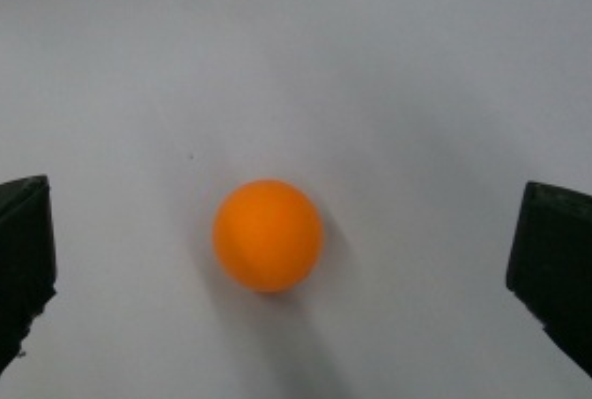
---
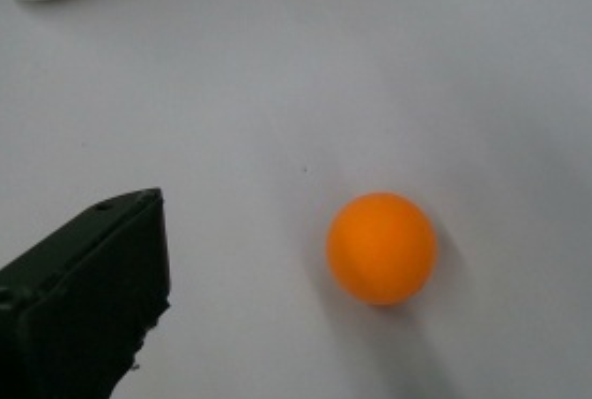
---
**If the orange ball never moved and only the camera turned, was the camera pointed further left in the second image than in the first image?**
Yes.

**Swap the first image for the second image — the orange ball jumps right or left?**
Right.

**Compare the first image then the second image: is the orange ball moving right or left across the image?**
Right.

